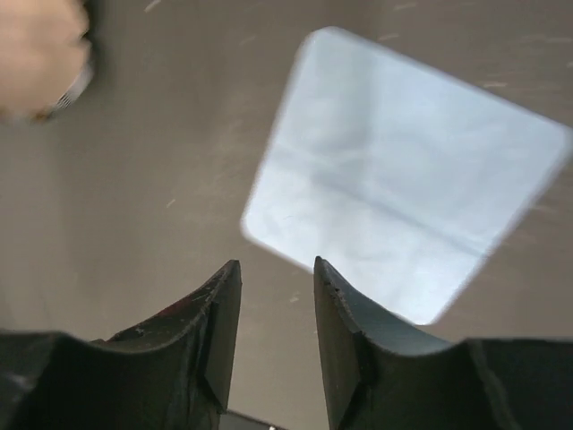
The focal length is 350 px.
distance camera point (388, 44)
~17.6cm
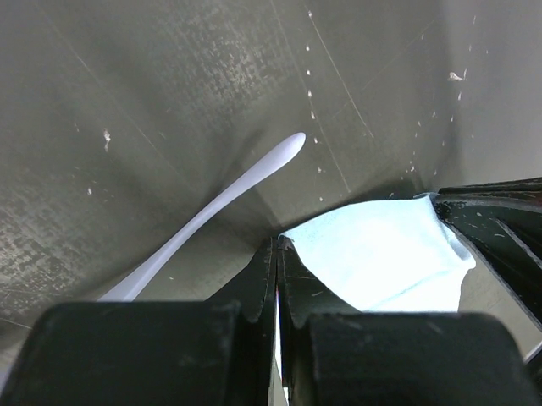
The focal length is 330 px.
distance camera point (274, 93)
~12.8cm
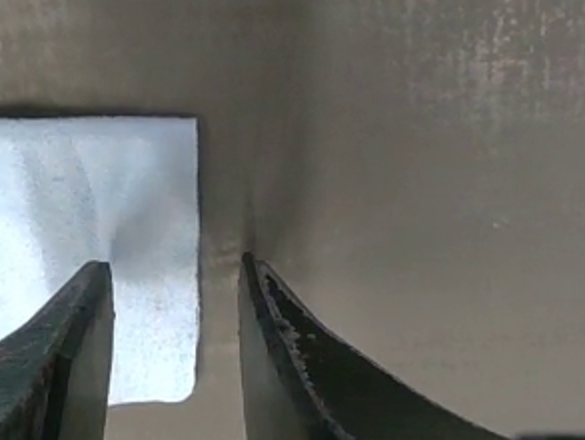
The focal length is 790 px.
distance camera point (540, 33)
~12.7cm
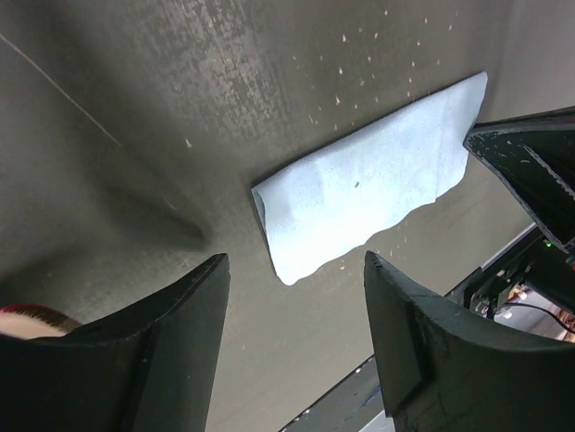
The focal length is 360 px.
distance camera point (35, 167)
~10.4cm
